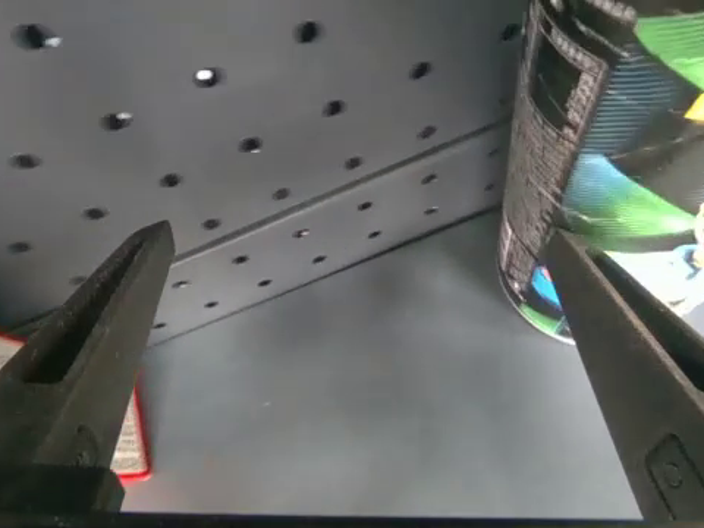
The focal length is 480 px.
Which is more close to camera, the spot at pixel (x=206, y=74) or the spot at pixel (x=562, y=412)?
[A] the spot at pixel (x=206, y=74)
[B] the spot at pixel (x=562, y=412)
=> [A] the spot at pixel (x=206, y=74)
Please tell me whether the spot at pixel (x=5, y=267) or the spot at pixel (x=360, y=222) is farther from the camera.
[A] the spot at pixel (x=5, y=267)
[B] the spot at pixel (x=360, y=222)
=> [B] the spot at pixel (x=360, y=222)
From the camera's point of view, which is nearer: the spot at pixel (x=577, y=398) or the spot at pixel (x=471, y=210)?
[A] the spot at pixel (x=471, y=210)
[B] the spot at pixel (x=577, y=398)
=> [B] the spot at pixel (x=577, y=398)
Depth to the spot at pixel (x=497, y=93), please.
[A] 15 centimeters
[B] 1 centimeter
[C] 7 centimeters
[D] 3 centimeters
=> [A] 15 centimeters
